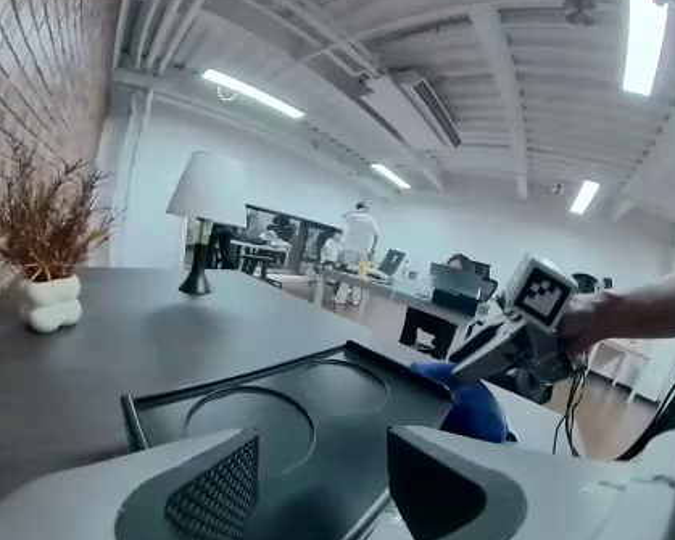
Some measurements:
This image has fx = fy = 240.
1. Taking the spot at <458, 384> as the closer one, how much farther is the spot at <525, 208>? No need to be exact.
3.4 meters
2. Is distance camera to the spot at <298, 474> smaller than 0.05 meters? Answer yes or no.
no
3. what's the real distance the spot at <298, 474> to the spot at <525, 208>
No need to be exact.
5.0 meters
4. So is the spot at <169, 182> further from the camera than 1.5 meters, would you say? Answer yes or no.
yes
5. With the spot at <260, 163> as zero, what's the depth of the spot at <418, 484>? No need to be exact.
-3.6 meters
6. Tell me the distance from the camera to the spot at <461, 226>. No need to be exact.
4.3 meters
